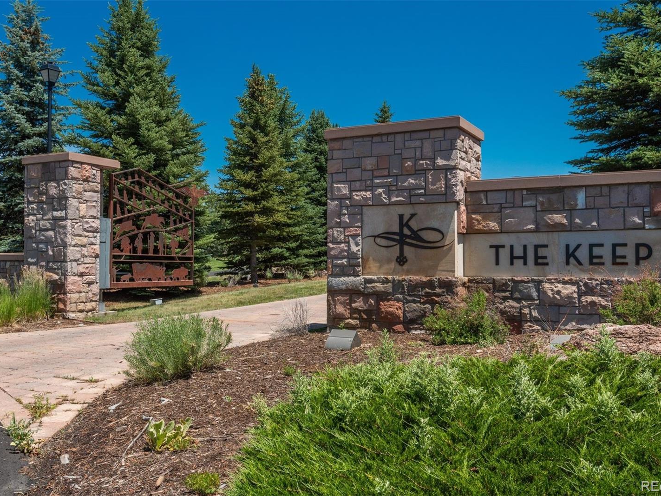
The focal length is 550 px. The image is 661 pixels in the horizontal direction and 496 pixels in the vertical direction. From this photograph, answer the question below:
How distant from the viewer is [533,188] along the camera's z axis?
274 inches

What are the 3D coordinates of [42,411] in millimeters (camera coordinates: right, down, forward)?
(-2364, 1339, 4602)

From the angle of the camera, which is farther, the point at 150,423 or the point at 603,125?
the point at 603,125

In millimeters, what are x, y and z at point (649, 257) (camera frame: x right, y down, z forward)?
(3778, 110, 6443)

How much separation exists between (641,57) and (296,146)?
46.6 ft

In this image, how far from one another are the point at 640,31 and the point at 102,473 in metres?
15.6

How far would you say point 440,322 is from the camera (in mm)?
6507

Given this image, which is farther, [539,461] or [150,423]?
[150,423]

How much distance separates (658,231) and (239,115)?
1682 cm

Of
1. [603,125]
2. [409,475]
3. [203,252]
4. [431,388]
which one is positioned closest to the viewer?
[409,475]

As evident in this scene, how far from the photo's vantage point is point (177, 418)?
400cm

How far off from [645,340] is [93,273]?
32.6 ft

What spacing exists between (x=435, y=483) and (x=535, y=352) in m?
2.60

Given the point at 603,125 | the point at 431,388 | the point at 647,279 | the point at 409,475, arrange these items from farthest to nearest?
the point at 603,125
the point at 647,279
the point at 431,388
the point at 409,475

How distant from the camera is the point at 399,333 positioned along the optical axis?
23.8 ft

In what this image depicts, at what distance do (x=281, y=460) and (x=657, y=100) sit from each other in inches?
516

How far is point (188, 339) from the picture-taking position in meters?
5.02

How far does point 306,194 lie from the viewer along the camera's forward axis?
25.9 m

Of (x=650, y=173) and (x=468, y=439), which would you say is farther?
(x=650, y=173)

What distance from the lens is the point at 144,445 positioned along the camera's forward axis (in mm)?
3682

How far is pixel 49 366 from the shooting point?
6481 millimetres

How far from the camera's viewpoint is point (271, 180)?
1972 centimetres

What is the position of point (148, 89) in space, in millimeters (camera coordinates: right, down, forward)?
(-5504, -4793, 16914)
